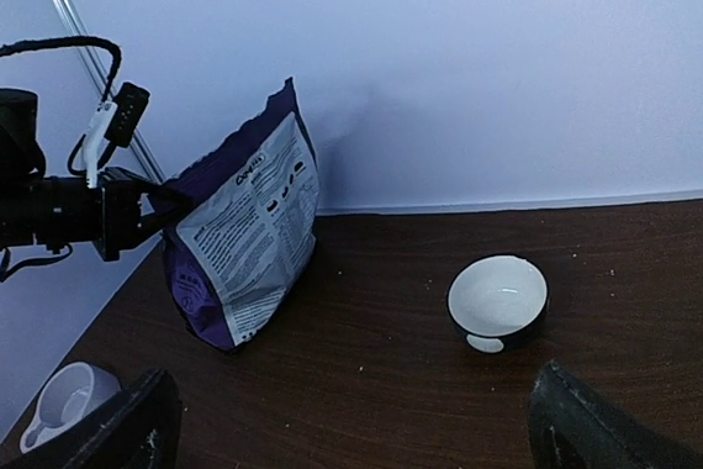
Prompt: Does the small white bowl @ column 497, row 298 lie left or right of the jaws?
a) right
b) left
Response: a)

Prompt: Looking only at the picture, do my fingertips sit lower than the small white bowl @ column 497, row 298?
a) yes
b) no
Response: a)

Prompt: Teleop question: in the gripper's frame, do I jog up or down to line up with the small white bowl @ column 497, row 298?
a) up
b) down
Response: b)

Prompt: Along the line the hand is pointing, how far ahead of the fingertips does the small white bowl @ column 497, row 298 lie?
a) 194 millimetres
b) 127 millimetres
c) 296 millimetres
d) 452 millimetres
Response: c)

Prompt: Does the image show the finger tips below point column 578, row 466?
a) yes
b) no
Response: b)

